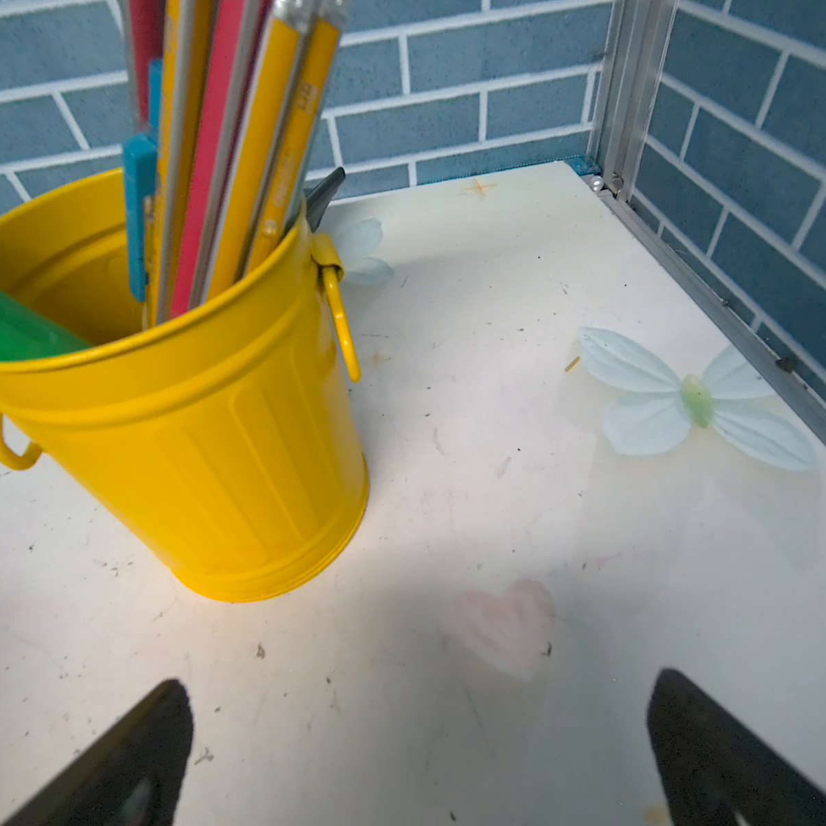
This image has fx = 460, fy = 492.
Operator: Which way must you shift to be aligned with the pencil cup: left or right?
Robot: Left.
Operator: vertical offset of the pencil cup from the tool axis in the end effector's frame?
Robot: Up 3.8 centimetres.
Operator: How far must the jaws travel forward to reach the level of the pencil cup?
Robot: 4.0 centimetres.
